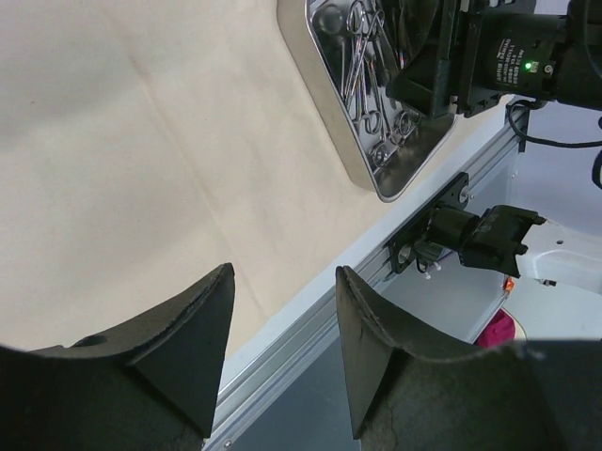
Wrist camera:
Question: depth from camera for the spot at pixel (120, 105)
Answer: 9.4 in

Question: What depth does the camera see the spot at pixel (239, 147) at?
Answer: 12.1 in

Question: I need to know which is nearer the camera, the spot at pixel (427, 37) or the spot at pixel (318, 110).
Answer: the spot at pixel (427, 37)

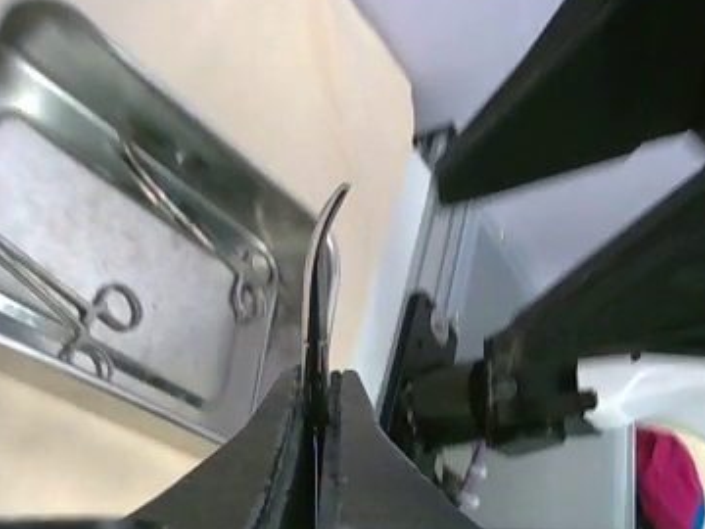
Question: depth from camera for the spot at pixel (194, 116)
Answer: 15.8 in

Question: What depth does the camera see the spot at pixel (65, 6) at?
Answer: 13.5 in

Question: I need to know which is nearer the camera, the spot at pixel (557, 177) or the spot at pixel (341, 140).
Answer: the spot at pixel (557, 177)

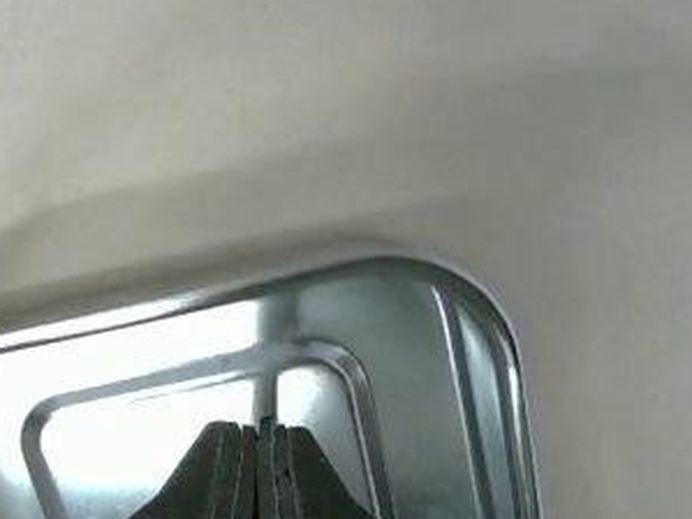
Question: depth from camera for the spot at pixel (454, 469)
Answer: 9.7 in

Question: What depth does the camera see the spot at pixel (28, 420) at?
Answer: 9.2 in

